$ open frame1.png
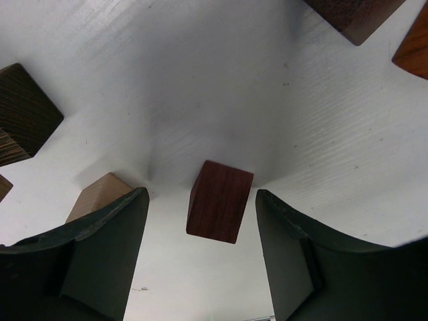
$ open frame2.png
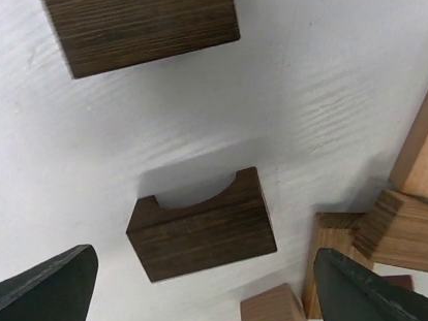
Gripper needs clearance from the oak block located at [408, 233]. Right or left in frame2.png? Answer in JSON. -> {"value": "left"}
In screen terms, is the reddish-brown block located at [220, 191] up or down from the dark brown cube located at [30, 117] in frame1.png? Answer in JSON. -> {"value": "down"}
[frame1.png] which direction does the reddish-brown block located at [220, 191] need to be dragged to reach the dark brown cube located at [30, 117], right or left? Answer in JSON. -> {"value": "left"}
